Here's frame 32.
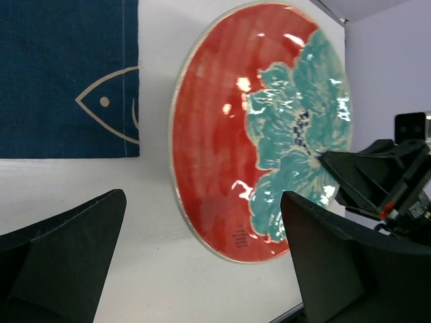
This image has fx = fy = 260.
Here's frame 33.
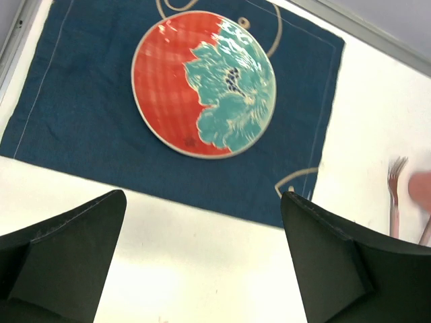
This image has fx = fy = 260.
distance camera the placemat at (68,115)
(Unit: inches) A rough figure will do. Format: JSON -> {"answer_in": 14}
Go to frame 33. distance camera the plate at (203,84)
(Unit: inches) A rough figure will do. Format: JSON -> {"answer_in": 16}
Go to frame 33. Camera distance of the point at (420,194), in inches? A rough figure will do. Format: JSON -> {"answer_in": 19}
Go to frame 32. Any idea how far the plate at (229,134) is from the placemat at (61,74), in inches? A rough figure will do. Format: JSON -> {"answer_in": 8}
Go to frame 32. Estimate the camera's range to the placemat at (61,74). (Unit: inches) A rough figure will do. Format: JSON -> {"answer_in": 11}
